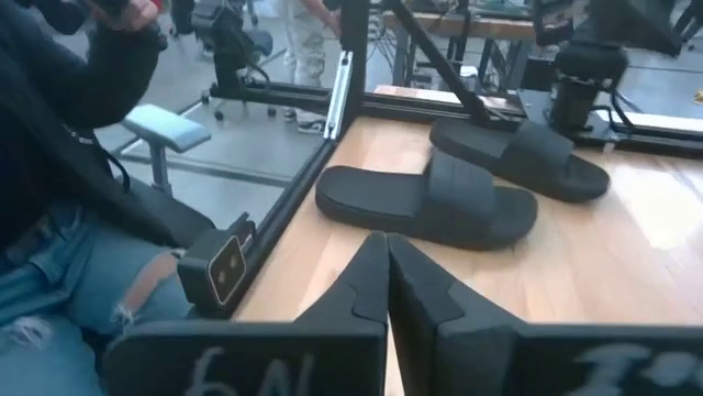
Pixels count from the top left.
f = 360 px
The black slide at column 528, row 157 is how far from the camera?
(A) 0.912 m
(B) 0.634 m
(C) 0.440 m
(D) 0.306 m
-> (C)
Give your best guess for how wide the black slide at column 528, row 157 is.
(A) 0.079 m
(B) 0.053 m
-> (A)
